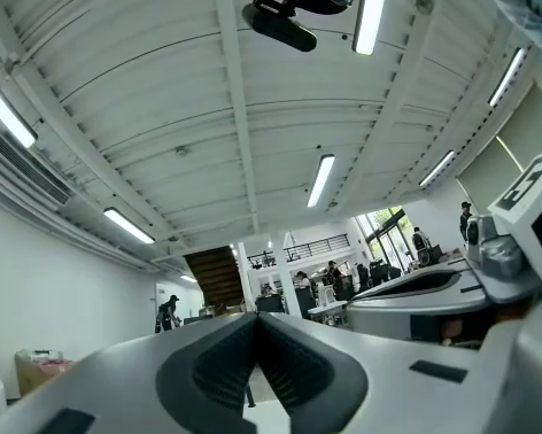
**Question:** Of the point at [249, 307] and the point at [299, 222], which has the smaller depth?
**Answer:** the point at [249, 307]

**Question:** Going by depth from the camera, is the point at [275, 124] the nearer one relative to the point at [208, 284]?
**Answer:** yes

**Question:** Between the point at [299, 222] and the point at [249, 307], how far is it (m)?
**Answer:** ~2.18 m

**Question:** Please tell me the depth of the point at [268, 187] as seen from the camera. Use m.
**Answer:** ~2.82 m

